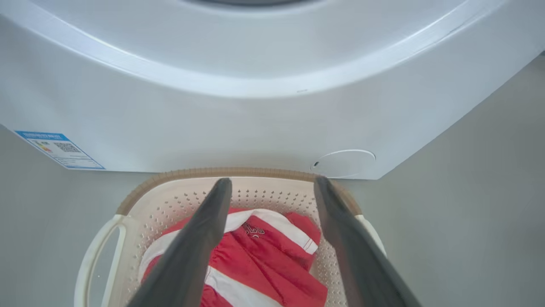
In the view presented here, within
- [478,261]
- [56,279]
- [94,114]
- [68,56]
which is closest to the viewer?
[68,56]

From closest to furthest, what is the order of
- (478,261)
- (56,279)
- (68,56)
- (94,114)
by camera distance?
(68,56), (94,114), (56,279), (478,261)

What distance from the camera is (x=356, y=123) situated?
296 millimetres

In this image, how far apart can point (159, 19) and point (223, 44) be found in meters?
0.06

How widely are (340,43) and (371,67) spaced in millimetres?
42

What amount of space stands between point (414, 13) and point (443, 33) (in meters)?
0.03

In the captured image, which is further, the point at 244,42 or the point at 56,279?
the point at 56,279

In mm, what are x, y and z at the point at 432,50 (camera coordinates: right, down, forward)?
(158, -114, 199)

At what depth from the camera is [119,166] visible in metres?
0.39

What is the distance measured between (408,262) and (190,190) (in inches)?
18.34

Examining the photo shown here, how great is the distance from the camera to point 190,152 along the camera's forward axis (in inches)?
13.75

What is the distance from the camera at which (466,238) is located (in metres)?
0.49

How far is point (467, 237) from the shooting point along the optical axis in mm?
490

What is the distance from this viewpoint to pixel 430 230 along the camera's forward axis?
0.48 meters

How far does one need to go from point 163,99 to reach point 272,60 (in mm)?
138

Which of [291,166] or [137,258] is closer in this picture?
[137,258]

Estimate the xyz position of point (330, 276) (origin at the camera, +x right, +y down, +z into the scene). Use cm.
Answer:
(7.7, 15.4, 28.3)

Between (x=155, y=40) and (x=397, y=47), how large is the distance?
0.24 metres

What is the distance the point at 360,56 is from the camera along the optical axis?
8.62 inches

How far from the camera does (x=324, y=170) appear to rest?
42.9cm

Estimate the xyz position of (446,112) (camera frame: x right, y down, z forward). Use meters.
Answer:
(0.241, -0.074, 0.282)

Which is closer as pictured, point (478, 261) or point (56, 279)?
point (56, 279)

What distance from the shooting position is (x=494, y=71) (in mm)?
222
